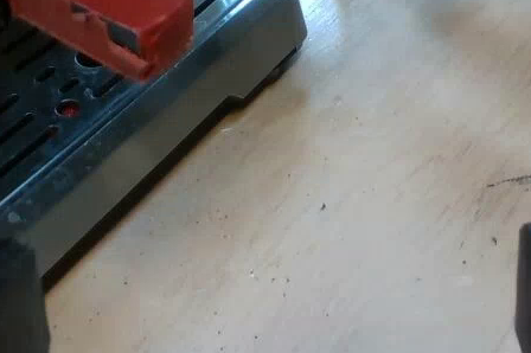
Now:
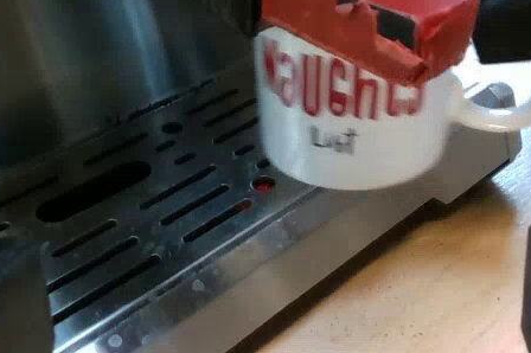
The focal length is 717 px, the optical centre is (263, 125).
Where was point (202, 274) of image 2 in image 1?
[16, 206]
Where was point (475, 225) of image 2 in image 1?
[270, 111]
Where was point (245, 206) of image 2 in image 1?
[52, 133]
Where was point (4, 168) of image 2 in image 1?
out of view
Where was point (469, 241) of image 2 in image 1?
[265, 126]
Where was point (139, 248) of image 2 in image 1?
out of view
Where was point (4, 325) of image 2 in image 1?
on the gripper
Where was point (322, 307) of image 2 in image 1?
[140, 207]
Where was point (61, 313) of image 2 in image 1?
out of view
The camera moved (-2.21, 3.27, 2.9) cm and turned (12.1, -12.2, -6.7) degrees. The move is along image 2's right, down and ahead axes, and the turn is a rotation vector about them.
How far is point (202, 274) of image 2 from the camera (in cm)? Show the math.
Same point in image 1: (16, 206)
Lens distortion: small
Without the rotation = (16, 206) rotated by (-12.1, 12.2, 6.7) degrees = (154, 336)
Parallax in y = 336 - 274 = 62 px
Pixels from centre = 336 - 125 = 211 px
Depth = (focal length × move down - pixels from centre × move ahead) / parallax = (717 × 3.27 - 211 × 2.9) / 62 = (2344.59 - 611.9) / 62 = 1732.69 / 62 = 27.9 cm
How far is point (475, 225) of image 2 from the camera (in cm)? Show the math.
Same point in image 1: (270, 111)
Lens distortion: small
Without the rotation = (270, 111) rotated by (-12.1, 12.2, 6.7) degrees = (420, 276)
Parallax in x = 420 - 475 = -55 px
Pixels from centre = 420 - 263 = 157 px
Depth = (focal length × move right - pixels from centre × move ahead) / parallax = (717 × (-2.21) - 157 × 2.9) / (-55) = (-1584.57 - 455.3) / (-55) = -2039.87 / (-55) = 37.1 cm
